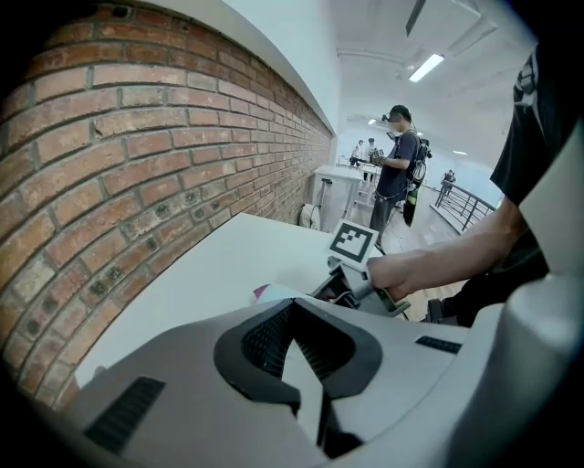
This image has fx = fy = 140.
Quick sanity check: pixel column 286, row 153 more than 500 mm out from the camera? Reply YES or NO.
YES
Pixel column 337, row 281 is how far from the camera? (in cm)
19.2
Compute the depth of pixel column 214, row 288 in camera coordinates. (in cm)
30.2
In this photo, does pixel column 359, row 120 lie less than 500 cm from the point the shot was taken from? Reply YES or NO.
YES
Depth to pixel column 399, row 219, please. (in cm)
257.3
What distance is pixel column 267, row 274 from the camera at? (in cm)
35.3
